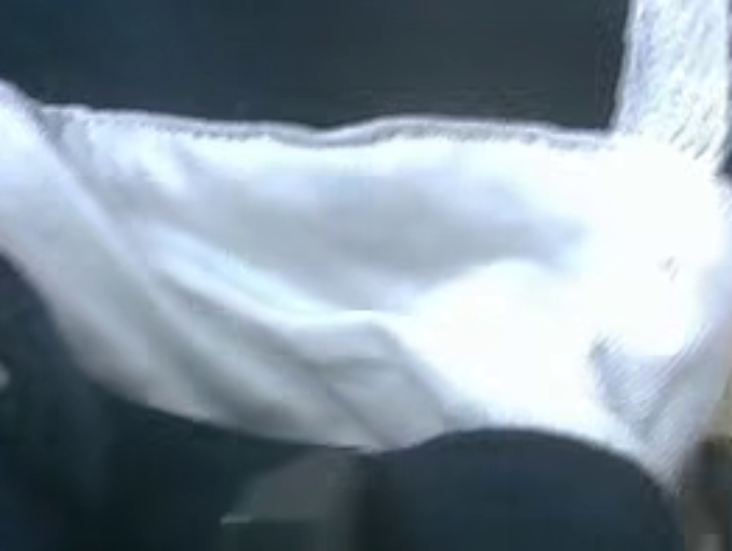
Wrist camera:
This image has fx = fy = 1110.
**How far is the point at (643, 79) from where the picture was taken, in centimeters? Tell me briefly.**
Roughly 10.8 centimetres.

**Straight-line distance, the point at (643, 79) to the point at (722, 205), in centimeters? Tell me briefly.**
Roughly 1.5 centimetres.

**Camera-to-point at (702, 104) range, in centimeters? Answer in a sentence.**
Its depth is about 10.6 centimetres.

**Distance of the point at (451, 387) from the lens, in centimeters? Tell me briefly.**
Depth: 10.3 centimetres.

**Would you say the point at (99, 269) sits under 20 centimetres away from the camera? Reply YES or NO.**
YES.

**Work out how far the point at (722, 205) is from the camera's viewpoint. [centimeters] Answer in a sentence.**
The depth is 10.3 centimetres.

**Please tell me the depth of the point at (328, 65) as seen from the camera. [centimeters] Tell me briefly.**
Roughly 11.7 centimetres.

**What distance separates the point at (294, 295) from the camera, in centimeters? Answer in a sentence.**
The depth is 11.6 centimetres.

